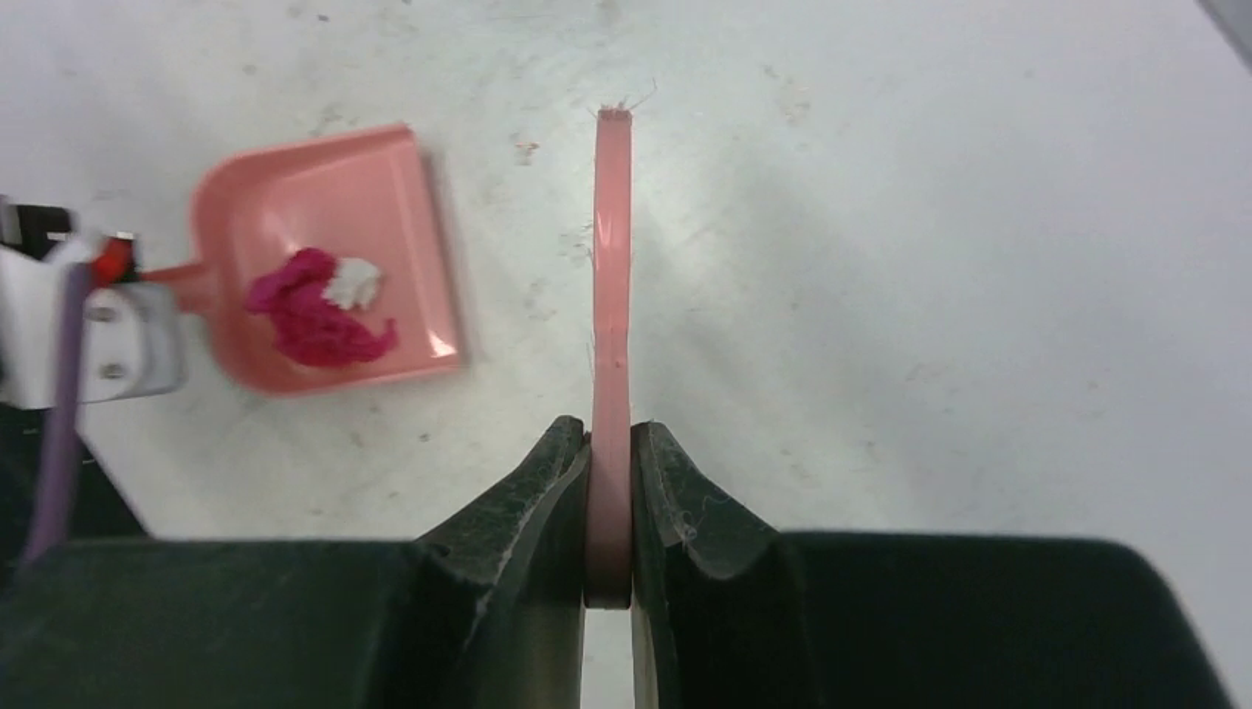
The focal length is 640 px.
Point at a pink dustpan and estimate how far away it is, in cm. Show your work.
Pixel: (328, 192)
Opposite edges: (272, 147), (318, 390)
Span in pixels = sqrt((318 - 272)**2 + (390 - 147)**2) = 247 px
Real span ~ 15.1 cm
Distance from the camera = focal length * real span / span in pixels = 640 * 15.1 / 247 = 39.1 cm
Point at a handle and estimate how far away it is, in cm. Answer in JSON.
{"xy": [194, 288], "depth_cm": 38.4}
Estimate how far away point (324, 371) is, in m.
0.38
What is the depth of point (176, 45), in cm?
40.9
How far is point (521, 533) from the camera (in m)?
0.08
